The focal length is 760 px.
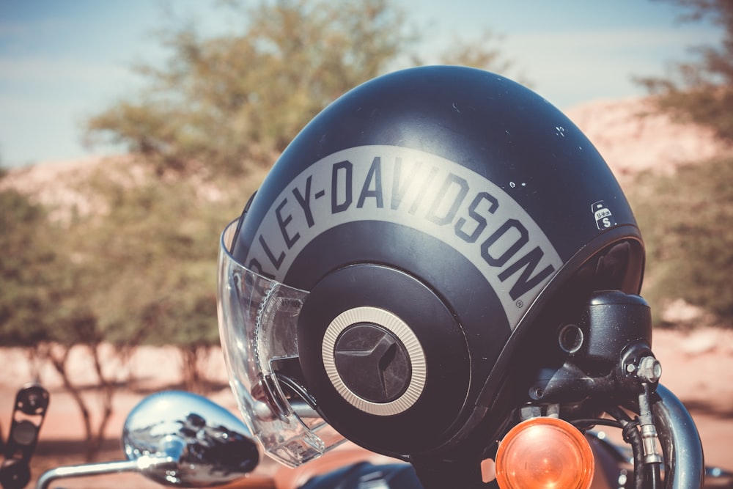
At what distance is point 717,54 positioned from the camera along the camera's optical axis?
13.6 metres

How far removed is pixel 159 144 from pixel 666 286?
406 inches

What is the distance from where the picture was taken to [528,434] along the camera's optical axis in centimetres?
134

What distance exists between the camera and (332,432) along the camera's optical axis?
5.48 ft

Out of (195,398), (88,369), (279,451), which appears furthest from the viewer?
(88,369)

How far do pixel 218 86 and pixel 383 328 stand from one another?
14.8 meters

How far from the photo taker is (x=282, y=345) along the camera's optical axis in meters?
1.67

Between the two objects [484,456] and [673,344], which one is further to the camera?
[673,344]

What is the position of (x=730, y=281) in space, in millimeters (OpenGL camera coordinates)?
(6240, -641, -12953)

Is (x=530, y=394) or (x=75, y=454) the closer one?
(x=530, y=394)

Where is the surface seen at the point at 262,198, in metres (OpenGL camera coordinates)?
(-0.24, 0.11, -1.75)

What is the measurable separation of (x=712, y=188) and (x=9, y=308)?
12.5 meters

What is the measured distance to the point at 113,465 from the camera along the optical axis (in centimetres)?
180

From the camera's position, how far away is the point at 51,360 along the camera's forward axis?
14.6 metres

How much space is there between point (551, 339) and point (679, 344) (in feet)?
97.2

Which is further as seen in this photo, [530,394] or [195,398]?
[195,398]

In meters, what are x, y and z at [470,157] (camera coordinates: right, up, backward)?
(0.21, 0.17, -1.50)

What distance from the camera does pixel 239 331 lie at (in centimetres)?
173

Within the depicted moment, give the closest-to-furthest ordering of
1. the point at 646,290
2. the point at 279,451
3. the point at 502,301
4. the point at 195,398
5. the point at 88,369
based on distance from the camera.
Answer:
1. the point at 502,301
2. the point at 279,451
3. the point at 195,398
4. the point at 646,290
5. the point at 88,369

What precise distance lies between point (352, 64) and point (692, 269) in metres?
7.59

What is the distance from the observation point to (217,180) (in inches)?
574

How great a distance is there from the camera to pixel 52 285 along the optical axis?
13852 mm

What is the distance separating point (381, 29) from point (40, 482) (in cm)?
1536
